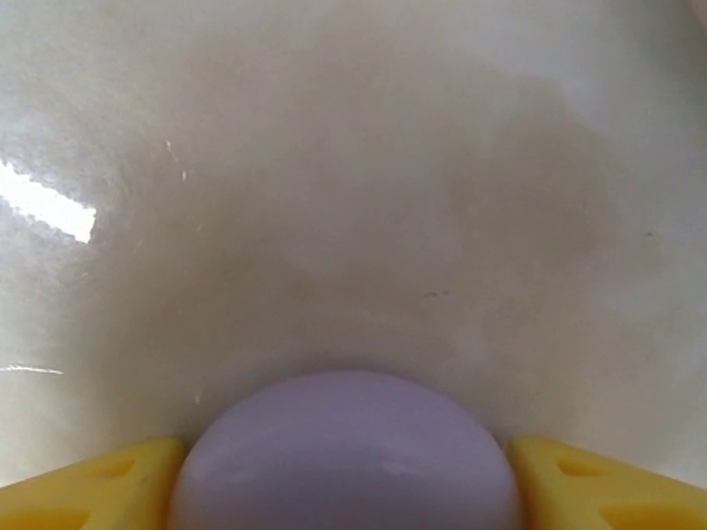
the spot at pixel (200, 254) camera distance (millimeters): 80
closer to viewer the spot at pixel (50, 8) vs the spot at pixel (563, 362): spot at pixel (50, 8)
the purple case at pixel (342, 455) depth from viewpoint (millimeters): 75
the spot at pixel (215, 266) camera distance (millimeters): 81
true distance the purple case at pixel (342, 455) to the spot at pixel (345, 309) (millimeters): 19
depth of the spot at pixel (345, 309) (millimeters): 84
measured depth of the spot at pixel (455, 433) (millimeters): 80
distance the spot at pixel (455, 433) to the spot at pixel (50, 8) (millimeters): 71
